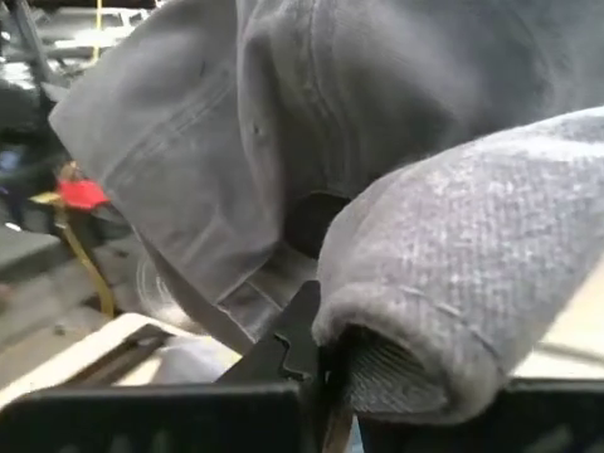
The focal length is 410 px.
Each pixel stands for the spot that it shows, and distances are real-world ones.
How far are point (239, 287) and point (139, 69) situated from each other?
0.09m

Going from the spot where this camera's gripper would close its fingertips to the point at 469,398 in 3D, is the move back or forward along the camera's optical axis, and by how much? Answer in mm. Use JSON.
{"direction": "back", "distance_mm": 68}

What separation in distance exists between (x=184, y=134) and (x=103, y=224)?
3.94m

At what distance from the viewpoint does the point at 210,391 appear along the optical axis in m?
0.04

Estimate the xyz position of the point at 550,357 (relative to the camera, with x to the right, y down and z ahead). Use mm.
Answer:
(1070, 567, 1744)

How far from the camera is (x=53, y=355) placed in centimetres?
241.7

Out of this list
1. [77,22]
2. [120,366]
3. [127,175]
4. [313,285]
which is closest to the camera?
[313,285]

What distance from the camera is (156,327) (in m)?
0.79

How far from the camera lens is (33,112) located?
0.30m

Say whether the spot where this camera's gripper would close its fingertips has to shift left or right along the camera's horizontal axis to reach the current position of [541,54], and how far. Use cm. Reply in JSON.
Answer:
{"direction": "right", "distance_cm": 6.3}

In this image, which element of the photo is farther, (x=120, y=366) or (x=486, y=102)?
(x=120, y=366)

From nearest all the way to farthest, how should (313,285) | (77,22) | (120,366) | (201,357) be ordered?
(313,285), (201,357), (120,366), (77,22)

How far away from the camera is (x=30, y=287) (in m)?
3.44

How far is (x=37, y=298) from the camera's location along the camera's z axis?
3215 millimetres

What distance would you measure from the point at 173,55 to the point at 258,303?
0.10 meters

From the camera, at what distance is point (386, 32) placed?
12.8cm

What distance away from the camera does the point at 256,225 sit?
152mm

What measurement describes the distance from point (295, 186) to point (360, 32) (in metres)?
0.06

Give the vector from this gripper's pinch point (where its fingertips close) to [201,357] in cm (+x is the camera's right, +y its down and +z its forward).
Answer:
(-13.6, 14.7, 40.2)

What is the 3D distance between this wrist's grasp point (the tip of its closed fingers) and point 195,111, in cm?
9.1

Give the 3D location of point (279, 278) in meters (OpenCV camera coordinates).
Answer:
(-0.008, 0.019, 0.152)

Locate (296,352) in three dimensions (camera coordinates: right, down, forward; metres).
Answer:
(-0.001, 0.021, 0.066)

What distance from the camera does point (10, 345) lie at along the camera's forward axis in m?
2.60

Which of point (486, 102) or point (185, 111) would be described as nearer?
point (486, 102)

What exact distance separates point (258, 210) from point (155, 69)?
0.07 metres

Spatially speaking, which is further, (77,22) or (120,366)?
(77,22)

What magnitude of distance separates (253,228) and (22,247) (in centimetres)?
111.3
